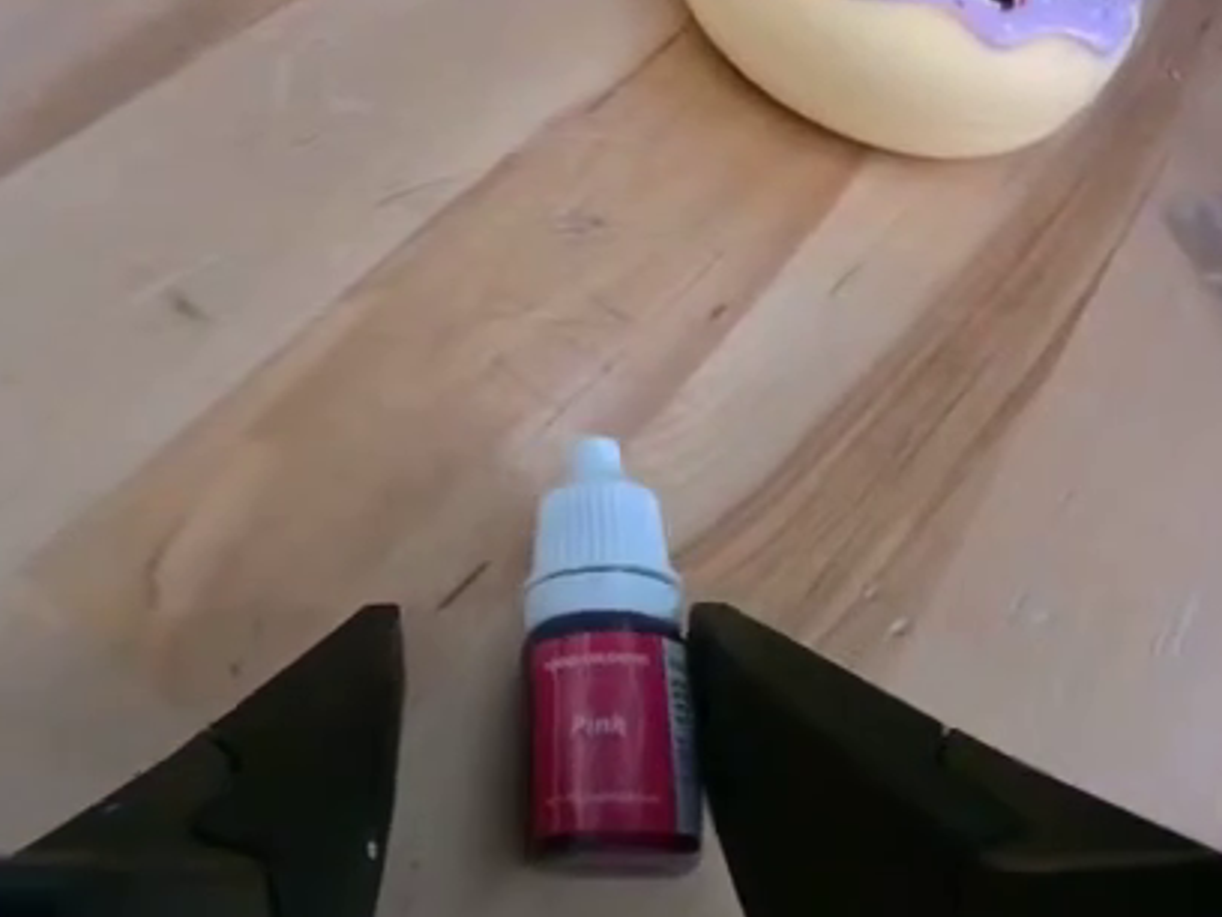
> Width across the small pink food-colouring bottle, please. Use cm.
2
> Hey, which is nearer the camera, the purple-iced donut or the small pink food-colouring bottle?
small pink food-colouring bottle
